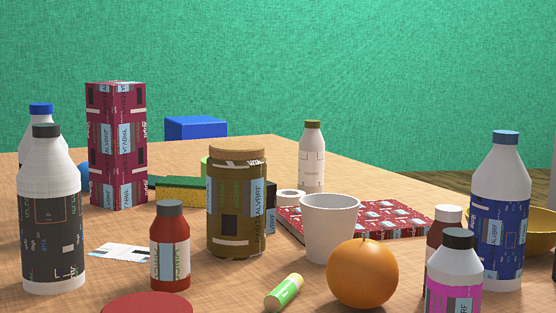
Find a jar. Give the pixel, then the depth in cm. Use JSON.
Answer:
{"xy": [236, 199], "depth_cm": 80.2}

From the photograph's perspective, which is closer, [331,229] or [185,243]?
[185,243]

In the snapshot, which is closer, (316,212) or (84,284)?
(84,284)

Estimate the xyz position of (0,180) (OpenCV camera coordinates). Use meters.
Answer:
(-0.544, 0.047, 1.223)

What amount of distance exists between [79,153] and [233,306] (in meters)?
0.935

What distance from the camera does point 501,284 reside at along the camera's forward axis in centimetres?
74.1

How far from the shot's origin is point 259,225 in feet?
2.707

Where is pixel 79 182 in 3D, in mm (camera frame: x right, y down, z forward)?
(-229, 30, 716)

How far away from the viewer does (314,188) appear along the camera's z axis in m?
1.167

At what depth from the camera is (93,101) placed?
1.024 m

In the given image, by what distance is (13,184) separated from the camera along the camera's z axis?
47.09 inches

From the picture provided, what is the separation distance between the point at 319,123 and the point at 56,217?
1.903 ft

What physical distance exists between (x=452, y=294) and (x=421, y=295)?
13.7 centimetres

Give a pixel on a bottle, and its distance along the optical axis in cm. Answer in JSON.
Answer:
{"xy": [311, 158], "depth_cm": 115.5}

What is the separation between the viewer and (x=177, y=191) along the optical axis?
3.485ft

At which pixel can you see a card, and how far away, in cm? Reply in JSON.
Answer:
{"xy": [122, 253], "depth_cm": 84.2}

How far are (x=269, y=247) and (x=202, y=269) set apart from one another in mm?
121

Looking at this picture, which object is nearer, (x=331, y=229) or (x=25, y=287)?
(x=25, y=287)

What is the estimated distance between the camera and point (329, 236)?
803mm

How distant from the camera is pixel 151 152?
152.6 cm
